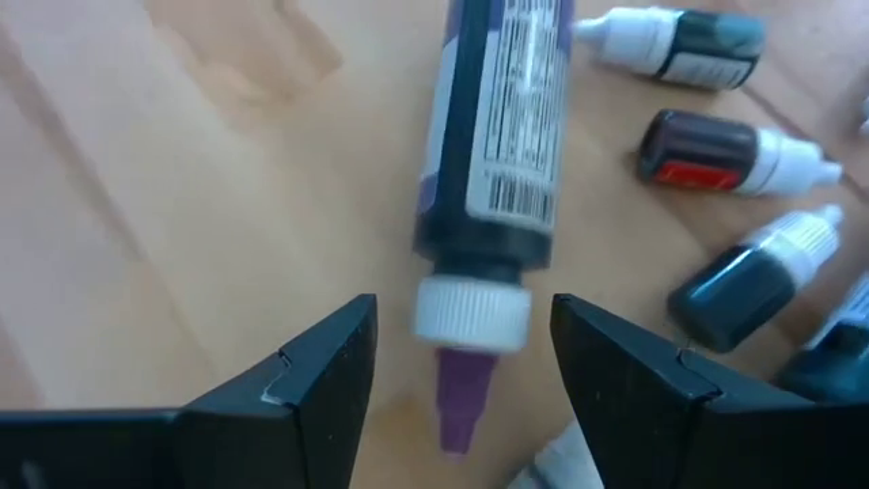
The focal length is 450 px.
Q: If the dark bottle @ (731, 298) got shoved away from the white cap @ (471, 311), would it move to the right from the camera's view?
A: Yes
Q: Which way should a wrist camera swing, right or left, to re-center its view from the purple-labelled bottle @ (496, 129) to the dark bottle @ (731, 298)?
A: Right
